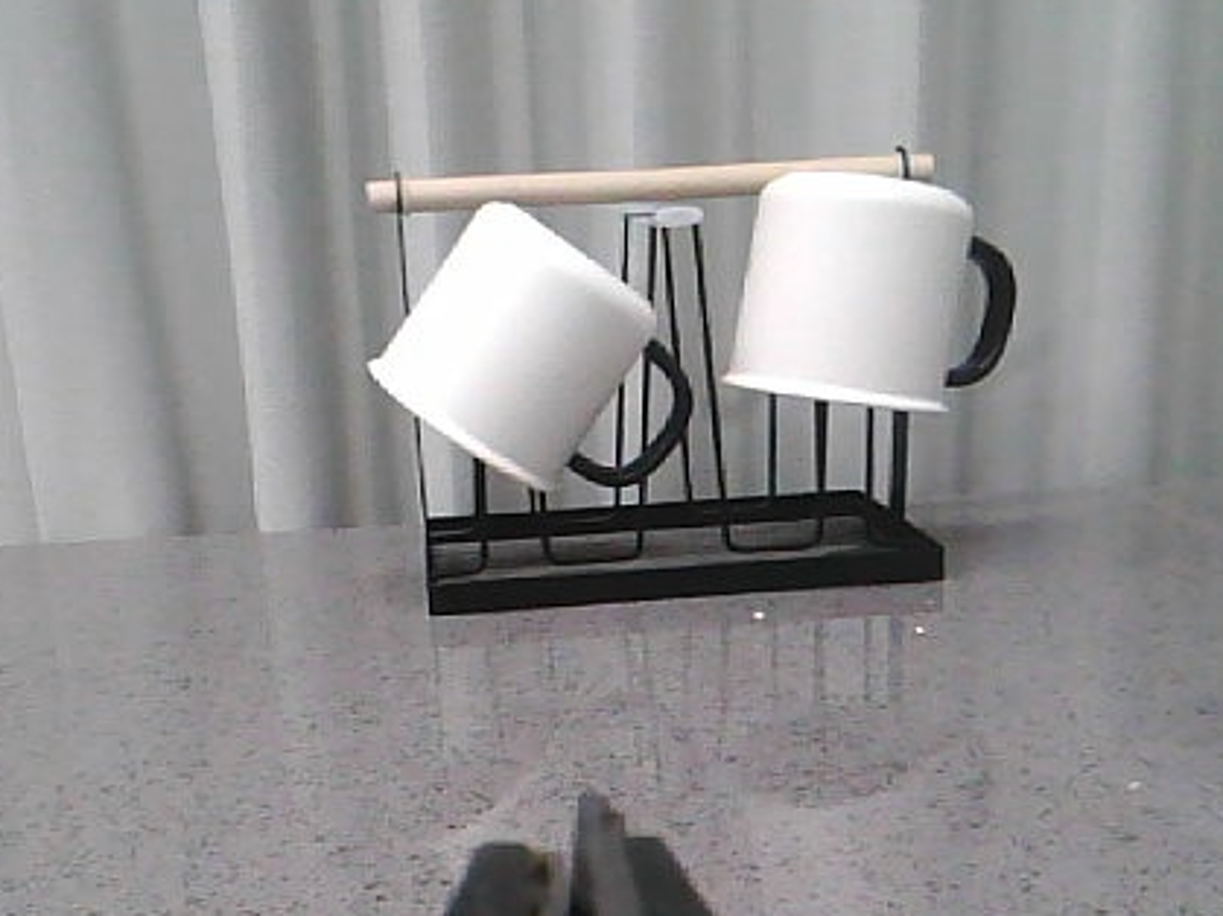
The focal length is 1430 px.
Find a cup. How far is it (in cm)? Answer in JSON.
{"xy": [521, 339], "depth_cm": 55.3}
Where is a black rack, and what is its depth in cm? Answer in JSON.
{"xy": [684, 535], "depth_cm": 72.6}
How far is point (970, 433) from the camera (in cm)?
79.9
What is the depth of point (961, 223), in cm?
56.5
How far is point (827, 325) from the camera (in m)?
0.561
